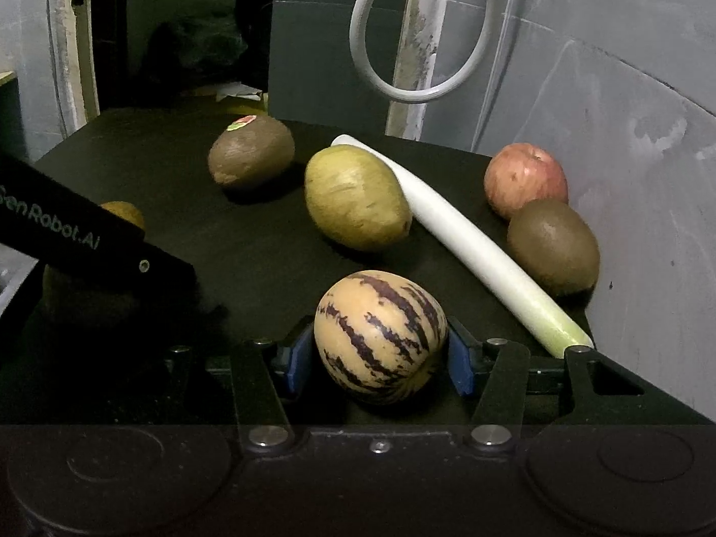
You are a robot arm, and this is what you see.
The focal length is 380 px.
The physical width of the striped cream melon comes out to 4.6 cm.
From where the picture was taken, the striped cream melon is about 11.1 cm away.
